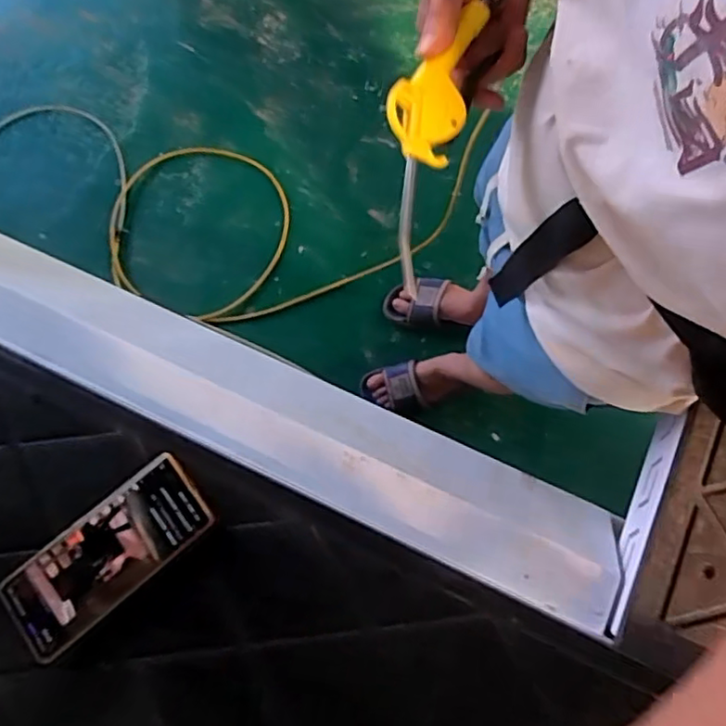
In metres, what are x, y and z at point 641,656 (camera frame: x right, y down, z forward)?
(0.222, 0.228, 0.492)

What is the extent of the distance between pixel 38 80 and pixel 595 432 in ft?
5.696

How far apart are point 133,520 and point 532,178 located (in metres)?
0.432

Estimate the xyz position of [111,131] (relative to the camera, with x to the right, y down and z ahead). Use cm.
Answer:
(-66.0, -63.0, 166.0)

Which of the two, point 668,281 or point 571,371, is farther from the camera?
point 571,371

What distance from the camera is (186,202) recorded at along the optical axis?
1.606 meters

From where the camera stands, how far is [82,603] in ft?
1.847

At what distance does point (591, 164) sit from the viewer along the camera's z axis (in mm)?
315

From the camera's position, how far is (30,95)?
1726mm

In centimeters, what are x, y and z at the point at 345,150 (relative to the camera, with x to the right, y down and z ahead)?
(-4.1, -55.2, 152.3)

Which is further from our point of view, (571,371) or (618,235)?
(571,371)

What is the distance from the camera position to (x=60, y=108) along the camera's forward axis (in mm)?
1708

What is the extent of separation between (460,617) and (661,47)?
0.454 m

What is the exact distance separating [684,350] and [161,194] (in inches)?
58.76

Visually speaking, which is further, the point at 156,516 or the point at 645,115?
the point at 156,516

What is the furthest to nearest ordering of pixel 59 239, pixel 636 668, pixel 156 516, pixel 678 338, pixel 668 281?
pixel 59 239 → pixel 156 516 → pixel 636 668 → pixel 678 338 → pixel 668 281

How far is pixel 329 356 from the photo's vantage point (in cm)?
145.1

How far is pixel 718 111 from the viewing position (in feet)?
0.649

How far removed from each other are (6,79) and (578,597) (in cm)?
195.2

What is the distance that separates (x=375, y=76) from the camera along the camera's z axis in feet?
5.029

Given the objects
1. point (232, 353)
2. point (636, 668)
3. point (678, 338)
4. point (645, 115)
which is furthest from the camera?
point (232, 353)

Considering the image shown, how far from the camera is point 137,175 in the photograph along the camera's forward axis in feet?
5.329

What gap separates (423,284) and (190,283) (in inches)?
22.91
